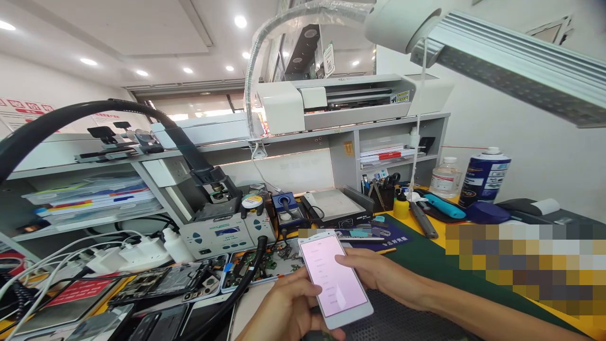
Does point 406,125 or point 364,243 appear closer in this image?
point 364,243

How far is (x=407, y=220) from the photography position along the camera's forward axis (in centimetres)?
41.7

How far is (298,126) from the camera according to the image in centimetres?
36.0

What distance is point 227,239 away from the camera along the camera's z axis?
0.35 meters

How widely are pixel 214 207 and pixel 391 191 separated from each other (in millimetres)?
489

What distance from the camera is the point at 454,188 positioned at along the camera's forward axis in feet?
1.59

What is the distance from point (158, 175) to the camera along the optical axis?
35.0cm

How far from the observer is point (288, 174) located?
61.7 cm

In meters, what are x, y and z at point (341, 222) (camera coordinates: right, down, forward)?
(0.110, 0.185, 0.406)

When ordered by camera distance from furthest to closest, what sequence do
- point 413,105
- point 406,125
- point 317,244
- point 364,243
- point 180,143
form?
point 406,125
point 413,105
point 364,243
point 180,143
point 317,244

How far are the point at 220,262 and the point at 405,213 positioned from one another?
0.50 m

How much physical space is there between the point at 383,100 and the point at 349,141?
216mm

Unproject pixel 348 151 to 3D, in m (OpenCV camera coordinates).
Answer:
(0.148, -0.078, 0.465)

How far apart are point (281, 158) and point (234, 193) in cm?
25.2

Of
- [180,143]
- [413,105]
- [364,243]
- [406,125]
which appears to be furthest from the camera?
[406,125]

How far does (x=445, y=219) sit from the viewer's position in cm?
40.3

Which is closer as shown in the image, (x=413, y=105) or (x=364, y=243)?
(x=364, y=243)

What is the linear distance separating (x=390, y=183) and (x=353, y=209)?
0.14m

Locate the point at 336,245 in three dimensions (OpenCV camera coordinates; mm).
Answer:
(59, 164, 251)

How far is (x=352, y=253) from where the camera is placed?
240 millimetres

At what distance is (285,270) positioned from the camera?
319 mm

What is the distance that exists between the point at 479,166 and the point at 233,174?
2.409 ft

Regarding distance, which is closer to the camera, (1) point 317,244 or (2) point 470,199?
(1) point 317,244
